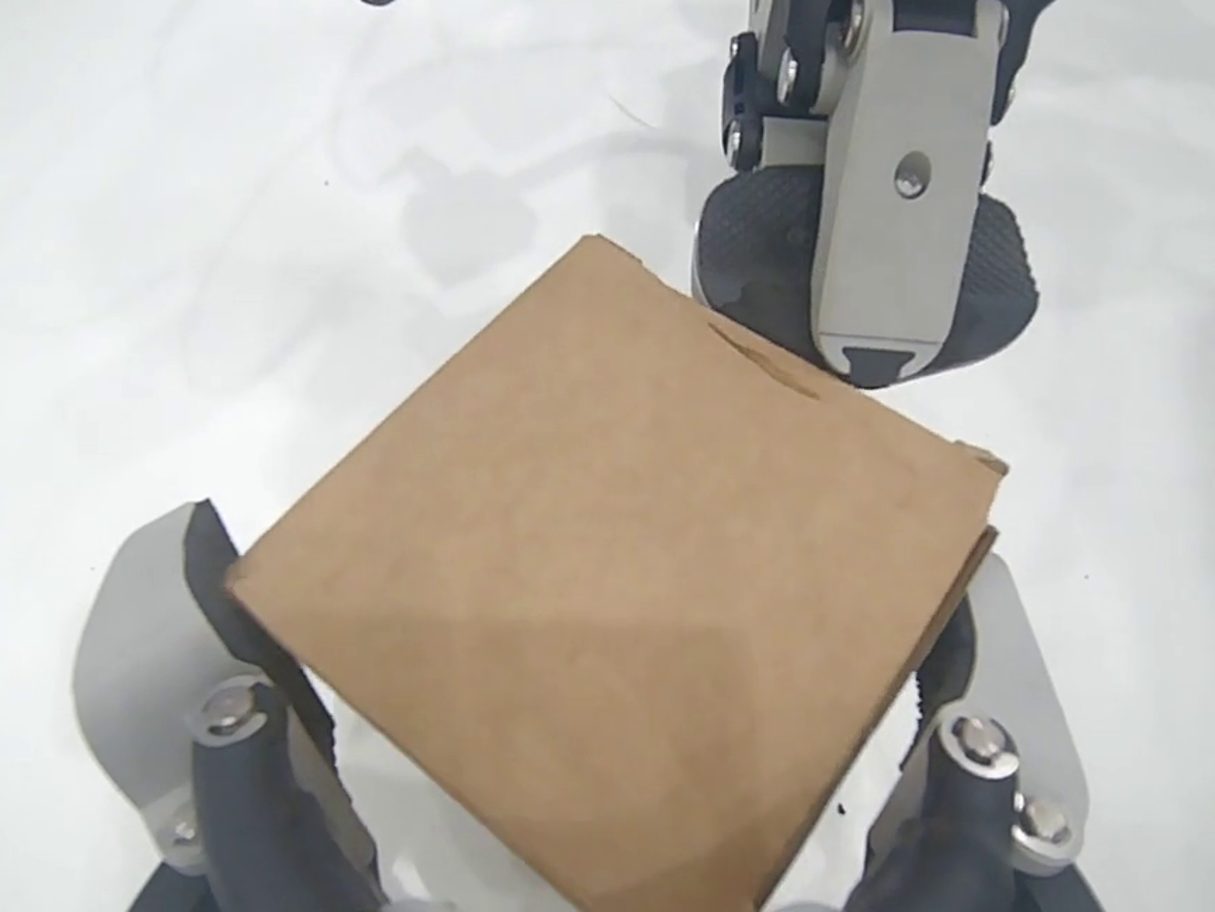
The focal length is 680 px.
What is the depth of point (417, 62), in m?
0.247
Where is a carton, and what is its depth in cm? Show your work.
Position in the image: (618, 625)
Opposite edges: (436, 372), (857, 745)
Apparent size = √((857 − 436)² + (745 − 372)²) = 562 px
True size ≈ 8.1 cm
Distance = focal length × true size / apparent size = 680 × 8.1 / 562 = 9.8 cm
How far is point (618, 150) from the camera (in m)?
0.241
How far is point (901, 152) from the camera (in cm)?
8.7
